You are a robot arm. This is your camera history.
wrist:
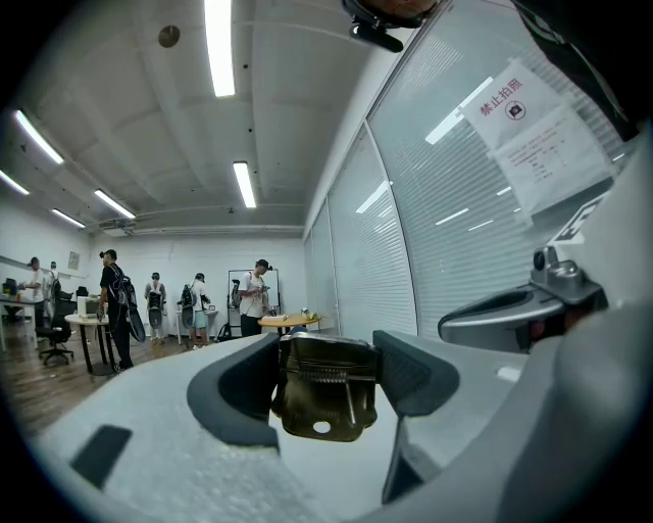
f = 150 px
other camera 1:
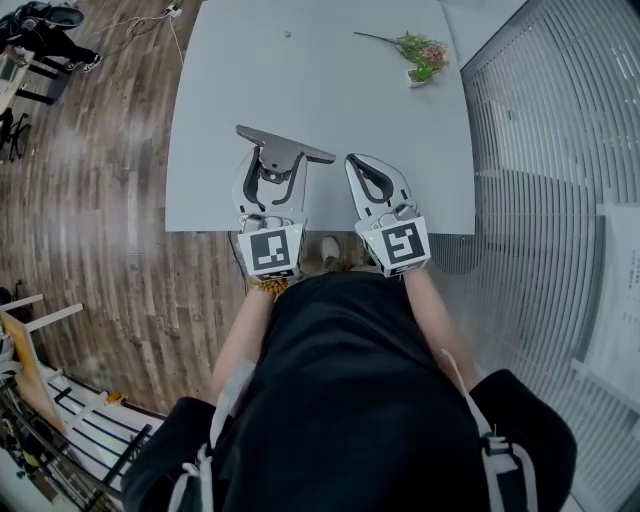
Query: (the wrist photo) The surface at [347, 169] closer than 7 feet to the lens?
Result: Yep
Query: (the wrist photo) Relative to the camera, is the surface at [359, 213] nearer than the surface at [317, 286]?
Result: Yep
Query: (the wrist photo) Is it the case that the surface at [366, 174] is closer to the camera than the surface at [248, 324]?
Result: Yep
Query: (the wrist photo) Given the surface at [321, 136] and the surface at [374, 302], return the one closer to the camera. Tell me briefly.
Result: Should be the surface at [374, 302].
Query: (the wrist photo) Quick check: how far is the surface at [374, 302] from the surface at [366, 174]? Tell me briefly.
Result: Approximately 3.1 feet.
